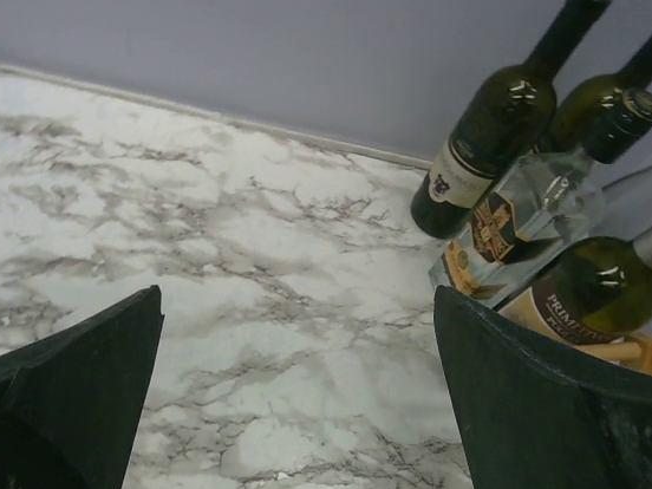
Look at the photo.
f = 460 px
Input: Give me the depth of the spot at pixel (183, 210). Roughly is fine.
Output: 51 cm
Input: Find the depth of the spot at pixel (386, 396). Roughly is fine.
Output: 45 cm
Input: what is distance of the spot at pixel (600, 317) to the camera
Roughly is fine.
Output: 33 cm
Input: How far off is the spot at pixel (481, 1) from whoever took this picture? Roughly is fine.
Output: 47 cm
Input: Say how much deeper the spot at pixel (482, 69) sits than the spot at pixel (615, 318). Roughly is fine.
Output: 20 cm
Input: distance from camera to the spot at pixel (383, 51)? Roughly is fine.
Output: 52 cm
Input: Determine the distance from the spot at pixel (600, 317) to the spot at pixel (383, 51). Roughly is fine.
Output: 36 cm
